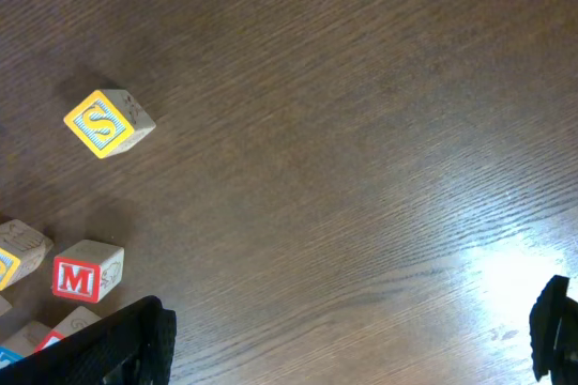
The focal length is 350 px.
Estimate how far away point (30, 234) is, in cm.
24.8
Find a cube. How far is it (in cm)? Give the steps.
Location: (109, 121)
Edges: (85, 144), (134, 101)
Size in the image = sqrt((134 - 85)^2 + (144 - 101)^2) = 65 px
True size ≈ 4.0 cm
Depth = focal length * true size / size in the image = 350 * 4.0 / 65 = 21.5 cm
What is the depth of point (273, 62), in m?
0.230
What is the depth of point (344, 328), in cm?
29.0
